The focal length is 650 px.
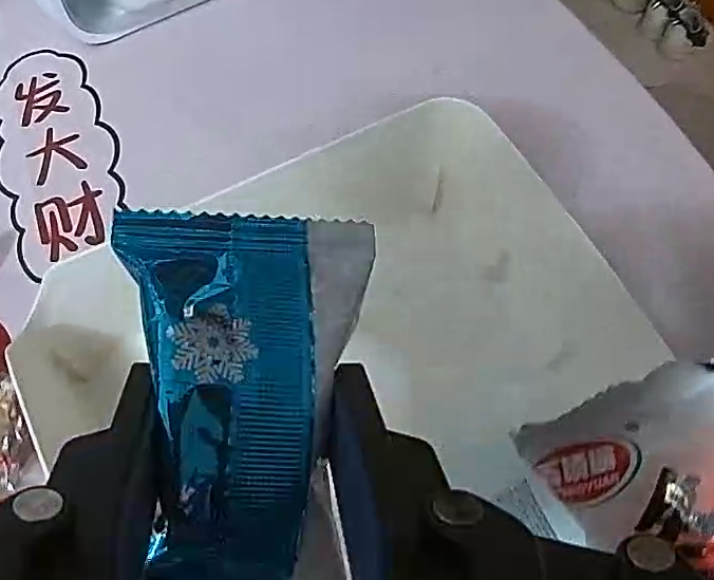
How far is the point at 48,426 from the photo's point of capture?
0.24 metres

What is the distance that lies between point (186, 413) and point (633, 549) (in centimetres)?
7.2

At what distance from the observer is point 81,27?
1.334ft

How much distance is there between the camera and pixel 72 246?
35.8 cm

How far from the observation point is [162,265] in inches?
4.42

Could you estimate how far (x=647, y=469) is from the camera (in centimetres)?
12.2

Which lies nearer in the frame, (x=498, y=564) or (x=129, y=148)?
(x=498, y=564)

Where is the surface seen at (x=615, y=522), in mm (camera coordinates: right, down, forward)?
(55, 49, 122)

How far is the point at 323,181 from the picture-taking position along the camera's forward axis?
0.30m

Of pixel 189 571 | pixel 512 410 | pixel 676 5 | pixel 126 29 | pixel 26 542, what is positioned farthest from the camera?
pixel 676 5

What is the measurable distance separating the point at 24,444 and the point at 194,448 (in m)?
0.23

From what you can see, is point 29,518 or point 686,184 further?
point 686,184

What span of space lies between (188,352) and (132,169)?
312 mm

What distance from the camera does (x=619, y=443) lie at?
126mm

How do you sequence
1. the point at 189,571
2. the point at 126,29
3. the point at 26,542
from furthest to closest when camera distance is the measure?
the point at 126,29
the point at 189,571
the point at 26,542

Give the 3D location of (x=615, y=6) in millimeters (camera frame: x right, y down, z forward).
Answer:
(753, -752, 1591)

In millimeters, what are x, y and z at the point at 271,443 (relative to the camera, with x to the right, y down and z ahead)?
(-14, 26, 107)

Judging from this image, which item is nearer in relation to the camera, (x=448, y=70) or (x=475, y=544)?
(x=475, y=544)

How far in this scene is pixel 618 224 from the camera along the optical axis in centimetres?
38.5

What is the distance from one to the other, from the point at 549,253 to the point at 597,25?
152.8cm

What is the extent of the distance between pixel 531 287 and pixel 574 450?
0.21 metres

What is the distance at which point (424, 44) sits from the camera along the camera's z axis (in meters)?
0.45
